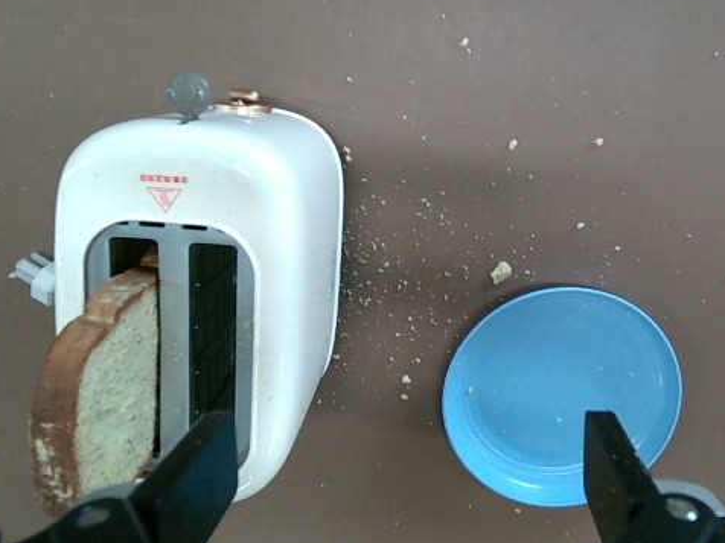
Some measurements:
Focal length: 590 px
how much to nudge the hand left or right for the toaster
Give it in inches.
left by 4.1
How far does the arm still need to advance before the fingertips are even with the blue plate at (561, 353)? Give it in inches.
12.8
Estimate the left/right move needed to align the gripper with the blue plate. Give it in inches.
right by 4.1
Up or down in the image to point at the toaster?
up
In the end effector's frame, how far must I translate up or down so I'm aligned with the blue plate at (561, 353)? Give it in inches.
down by 3.7
